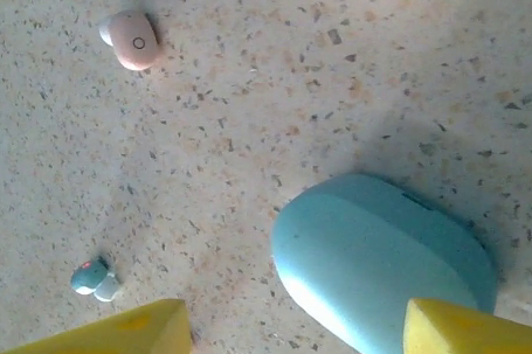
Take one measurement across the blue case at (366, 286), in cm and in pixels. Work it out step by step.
Physical size ≈ 4.5 cm
Endpoints: (332, 332), (430, 204)
Size in pixels = sqrt((430 - 332)^2 + (332 - 204)^2) = 161 px
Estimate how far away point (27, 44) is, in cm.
22.3
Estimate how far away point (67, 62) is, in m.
0.21
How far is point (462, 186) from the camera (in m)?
0.12
